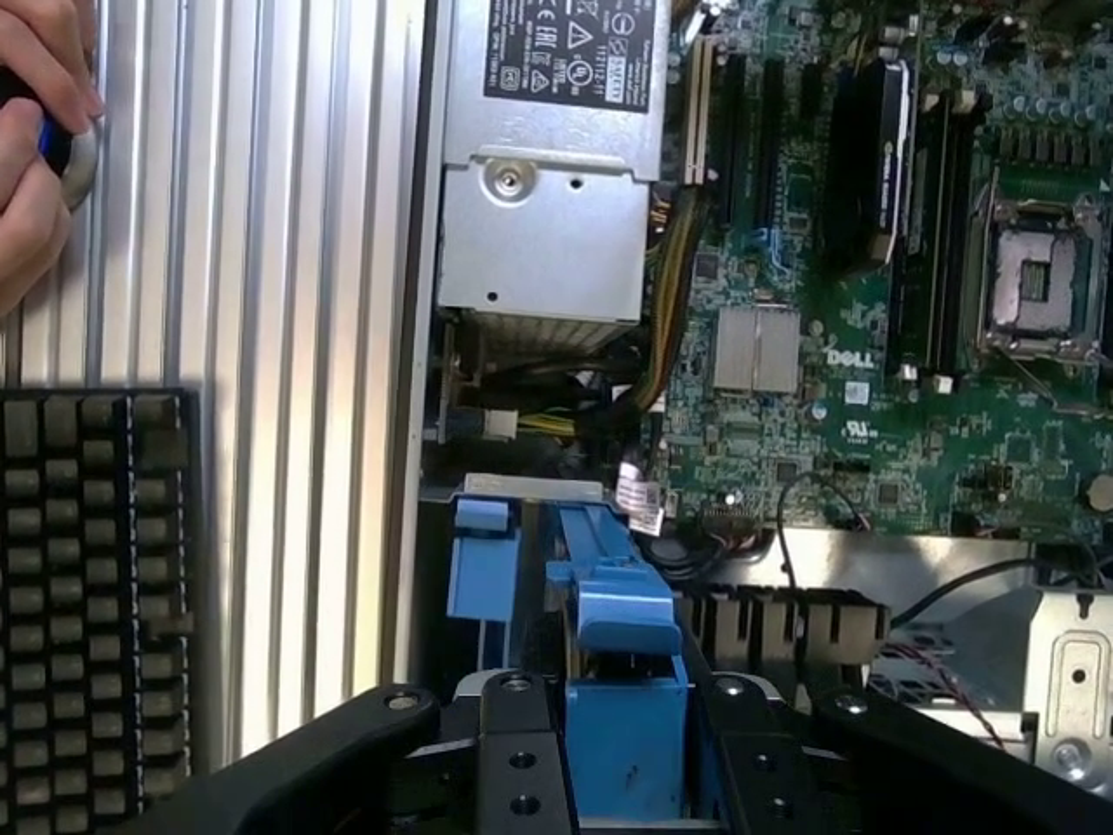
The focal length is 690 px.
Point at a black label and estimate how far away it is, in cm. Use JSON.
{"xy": [581, 53], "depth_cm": 20.8}
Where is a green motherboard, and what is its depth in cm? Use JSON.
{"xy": [992, 447], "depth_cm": 37.7}
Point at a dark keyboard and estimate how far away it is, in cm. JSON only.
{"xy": [98, 465], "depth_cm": 33.3}
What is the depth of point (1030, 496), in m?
0.380
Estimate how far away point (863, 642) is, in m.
0.295
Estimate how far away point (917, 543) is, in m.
0.387
